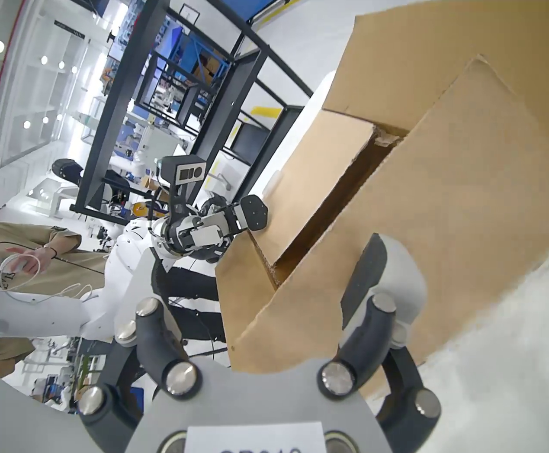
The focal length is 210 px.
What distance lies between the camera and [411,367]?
73 mm

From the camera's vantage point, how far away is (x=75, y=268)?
686 millimetres

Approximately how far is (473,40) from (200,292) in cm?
106.2

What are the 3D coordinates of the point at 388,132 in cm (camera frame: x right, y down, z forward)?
(12.5, -10.3, 22.4)

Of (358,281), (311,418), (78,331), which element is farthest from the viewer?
(78,331)

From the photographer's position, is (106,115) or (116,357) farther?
(106,115)

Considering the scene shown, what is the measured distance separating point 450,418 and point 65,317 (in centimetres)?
69.0

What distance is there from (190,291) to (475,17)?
41.54 inches

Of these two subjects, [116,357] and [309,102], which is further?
[309,102]

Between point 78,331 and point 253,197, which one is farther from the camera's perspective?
point 78,331

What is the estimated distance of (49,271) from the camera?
641 millimetres

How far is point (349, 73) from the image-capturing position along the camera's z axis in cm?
26.4

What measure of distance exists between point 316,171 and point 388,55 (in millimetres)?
151

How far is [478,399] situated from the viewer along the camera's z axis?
8.52 inches

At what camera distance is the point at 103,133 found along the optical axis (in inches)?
22.71

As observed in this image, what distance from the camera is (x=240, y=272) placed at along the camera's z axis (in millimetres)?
352

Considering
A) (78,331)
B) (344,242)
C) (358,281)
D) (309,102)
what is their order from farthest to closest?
(309,102) > (78,331) > (344,242) > (358,281)

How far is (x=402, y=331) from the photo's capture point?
76 mm

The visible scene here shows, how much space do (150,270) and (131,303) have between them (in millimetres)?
16

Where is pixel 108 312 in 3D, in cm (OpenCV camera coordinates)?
(-36.8, 19.2, 45.1)

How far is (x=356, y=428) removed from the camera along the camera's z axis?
0.05 m

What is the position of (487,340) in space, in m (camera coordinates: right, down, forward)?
(0.245, 0.132, 0.226)

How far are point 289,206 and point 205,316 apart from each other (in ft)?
2.63
